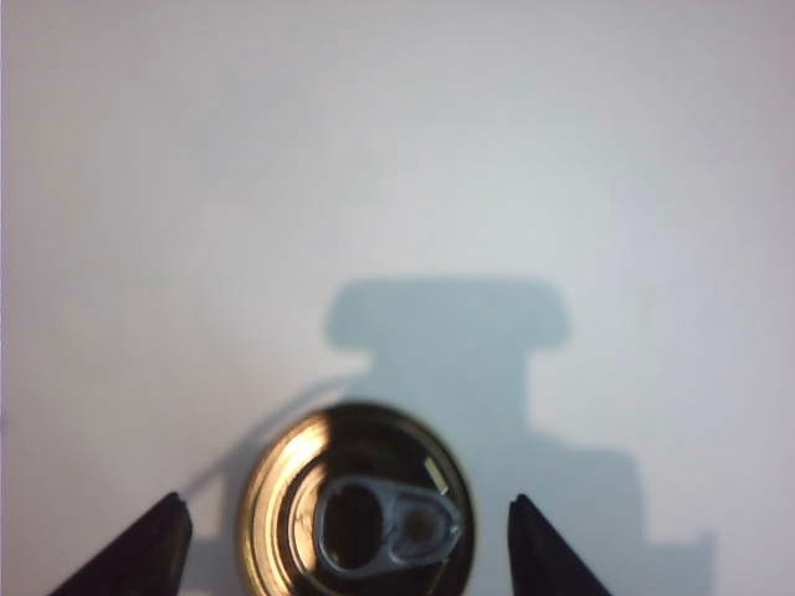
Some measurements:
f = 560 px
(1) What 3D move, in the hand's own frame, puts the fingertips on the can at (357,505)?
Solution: 5 millimetres to the left; 47 millimetres down; 39 millimetres forward.
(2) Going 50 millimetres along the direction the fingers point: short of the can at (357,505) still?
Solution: No.
